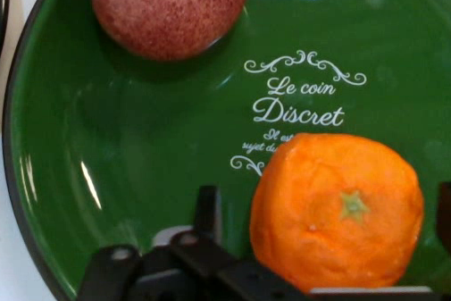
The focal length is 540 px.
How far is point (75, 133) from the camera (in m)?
0.228
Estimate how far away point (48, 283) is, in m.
0.196
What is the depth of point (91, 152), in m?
0.230
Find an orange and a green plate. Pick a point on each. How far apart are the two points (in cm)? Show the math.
Orange: pixel (337, 209), depth ≈ 17.6 cm
Green plate: pixel (406, 12), depth ≈ 24.3 cm
Difference in the image plane ≈ 8.8 cm
Depth difference = 24.3 − 17.6 = 6.7 cm
Straight-line distance = √(difference in the image plane² + depth difference²) = √(8.8² + 6.7²) = 11.1 cm
